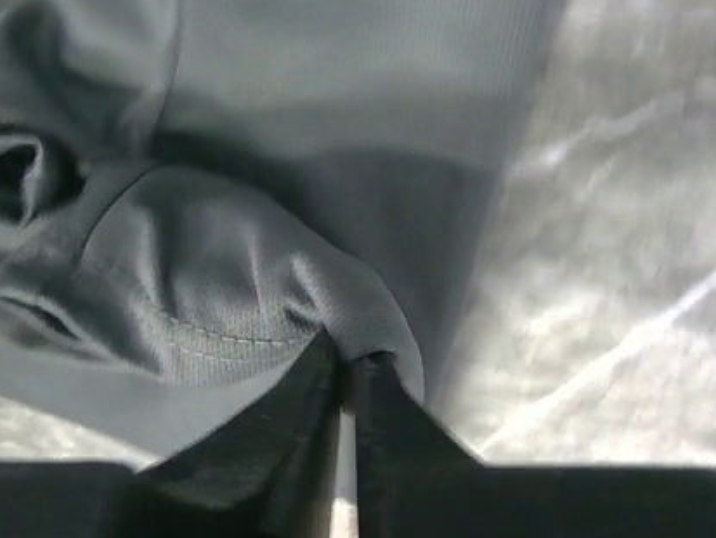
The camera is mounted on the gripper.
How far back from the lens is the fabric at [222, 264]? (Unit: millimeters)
151 mm

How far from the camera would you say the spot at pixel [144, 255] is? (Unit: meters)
0.157 m

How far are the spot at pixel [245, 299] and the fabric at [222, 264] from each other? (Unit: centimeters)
1.0 cm

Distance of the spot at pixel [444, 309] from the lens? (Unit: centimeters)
21.1 cm

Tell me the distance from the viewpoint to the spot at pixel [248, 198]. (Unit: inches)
6.5 in

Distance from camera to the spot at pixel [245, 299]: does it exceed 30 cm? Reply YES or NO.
NO

